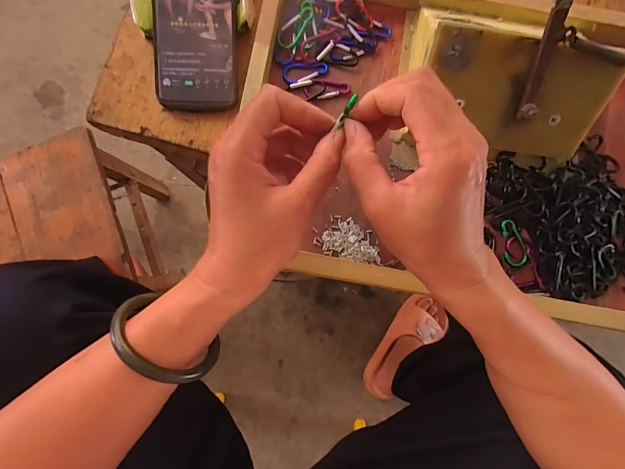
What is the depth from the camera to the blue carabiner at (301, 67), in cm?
34.6
